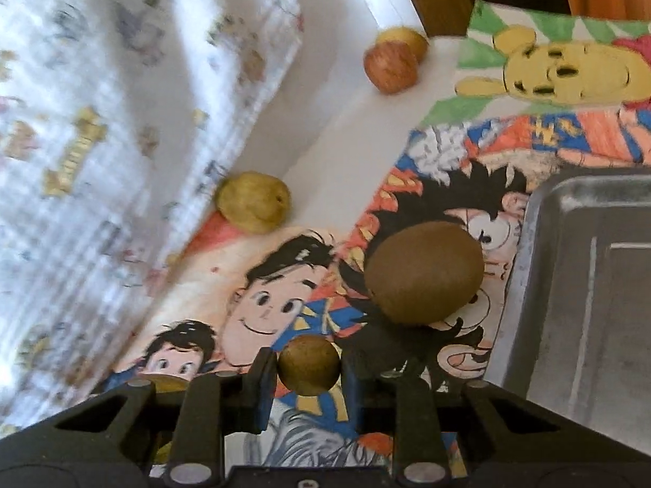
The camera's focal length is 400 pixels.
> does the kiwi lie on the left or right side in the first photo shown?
Right
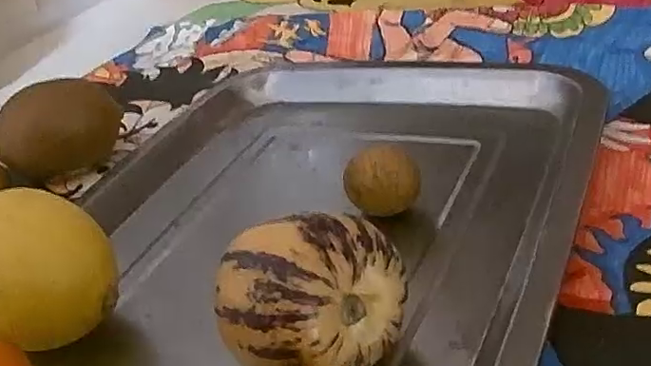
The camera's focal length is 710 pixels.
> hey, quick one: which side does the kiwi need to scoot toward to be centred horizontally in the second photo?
Right
